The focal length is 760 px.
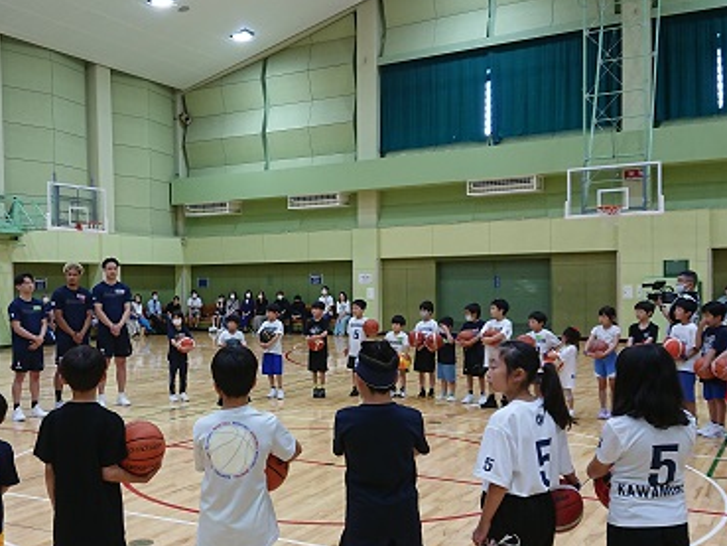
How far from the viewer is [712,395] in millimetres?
8522

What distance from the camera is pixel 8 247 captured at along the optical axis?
19.8 m

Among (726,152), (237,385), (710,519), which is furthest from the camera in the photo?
(726,152)

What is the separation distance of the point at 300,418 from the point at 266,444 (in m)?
6.67

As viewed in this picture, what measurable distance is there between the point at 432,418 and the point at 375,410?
679 centimetres

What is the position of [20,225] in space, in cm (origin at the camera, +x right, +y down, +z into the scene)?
(-927, -130, 1963)

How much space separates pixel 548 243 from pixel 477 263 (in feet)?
7.22

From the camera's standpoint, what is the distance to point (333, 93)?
941 inches

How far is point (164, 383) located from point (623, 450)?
1075cm

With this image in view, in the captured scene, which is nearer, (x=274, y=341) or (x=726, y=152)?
(x=274, y=341)

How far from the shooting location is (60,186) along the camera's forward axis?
21.3 meters

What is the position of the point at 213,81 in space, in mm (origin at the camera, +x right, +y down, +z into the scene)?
(-5115, -6516, 25624)

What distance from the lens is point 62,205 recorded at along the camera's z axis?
69.7 ft

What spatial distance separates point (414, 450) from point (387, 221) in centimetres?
2069

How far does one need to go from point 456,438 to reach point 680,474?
5586 millimetres

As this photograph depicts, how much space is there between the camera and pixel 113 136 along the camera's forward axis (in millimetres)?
23521

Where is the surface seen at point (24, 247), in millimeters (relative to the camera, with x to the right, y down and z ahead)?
(-9415, -727, 20180)

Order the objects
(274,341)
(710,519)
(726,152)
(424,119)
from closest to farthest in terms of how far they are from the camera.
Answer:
(710,519)
(274,341)
(726,152)
(424,119)

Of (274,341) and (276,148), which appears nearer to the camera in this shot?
(274,341)

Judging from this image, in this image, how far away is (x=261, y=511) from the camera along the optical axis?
2.91 m

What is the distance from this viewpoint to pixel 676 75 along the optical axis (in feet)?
65.3

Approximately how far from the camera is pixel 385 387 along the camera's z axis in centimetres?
308

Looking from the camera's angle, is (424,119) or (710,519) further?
(424,119)
